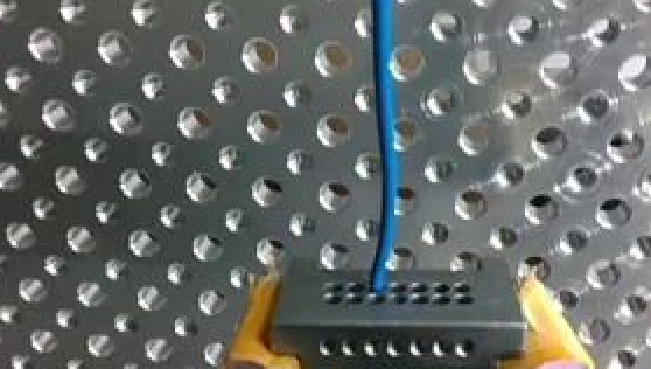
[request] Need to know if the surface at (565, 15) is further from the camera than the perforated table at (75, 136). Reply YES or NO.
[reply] NO.
